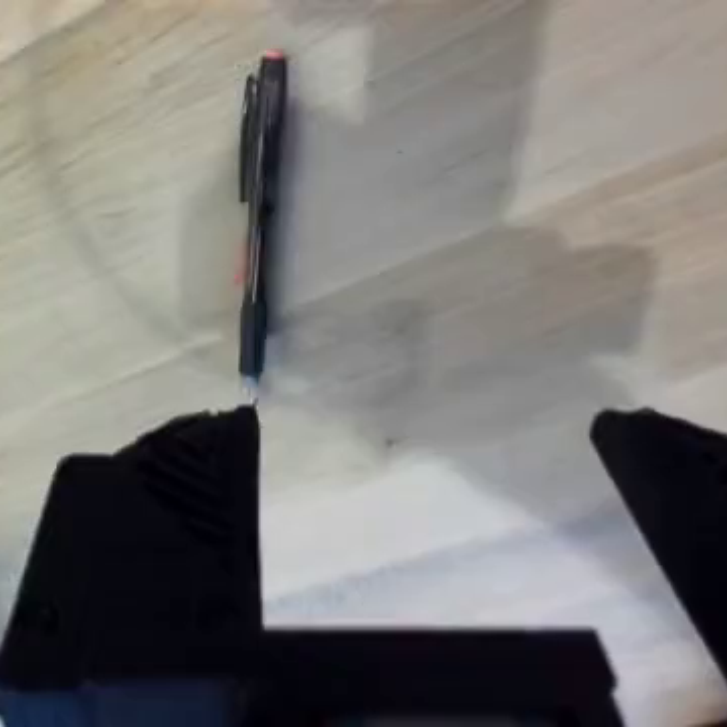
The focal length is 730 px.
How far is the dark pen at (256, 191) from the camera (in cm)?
28.5
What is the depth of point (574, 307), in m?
0.295
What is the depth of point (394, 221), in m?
0.291
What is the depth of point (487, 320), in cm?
30.2
